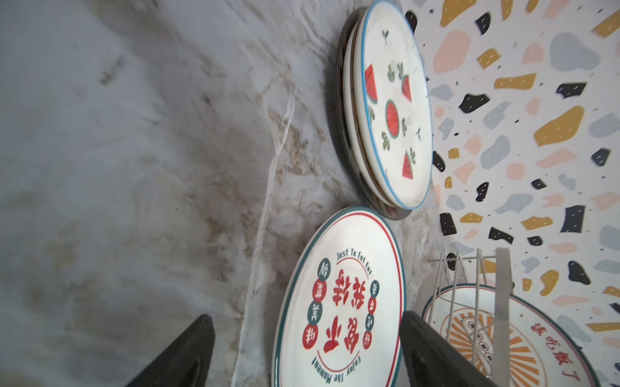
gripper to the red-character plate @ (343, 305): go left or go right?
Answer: Pretty sure it's right.
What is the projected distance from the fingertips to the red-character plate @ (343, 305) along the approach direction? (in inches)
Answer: Looks like 3.2 inches.
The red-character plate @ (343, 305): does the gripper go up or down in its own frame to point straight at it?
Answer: Shift down.
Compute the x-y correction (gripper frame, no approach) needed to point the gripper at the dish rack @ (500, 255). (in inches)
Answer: Shift 11.4 inches to the right and 4.7 inches down.
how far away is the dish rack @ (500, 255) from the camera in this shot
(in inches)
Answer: Estimated at 12.5 inches.
